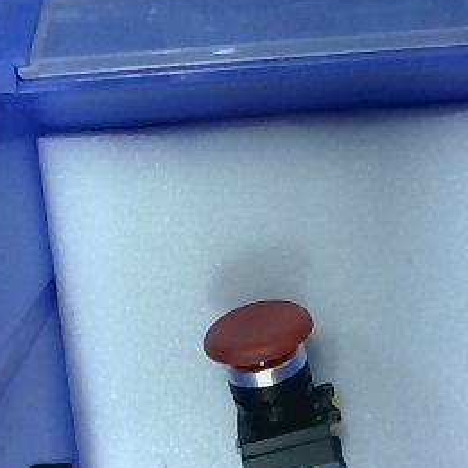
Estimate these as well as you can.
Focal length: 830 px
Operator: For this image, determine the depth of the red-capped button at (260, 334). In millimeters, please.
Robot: It's roughly 279 millimeters from the lens.
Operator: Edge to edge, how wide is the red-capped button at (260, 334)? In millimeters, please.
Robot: About 36 millimeters, judging by the image.
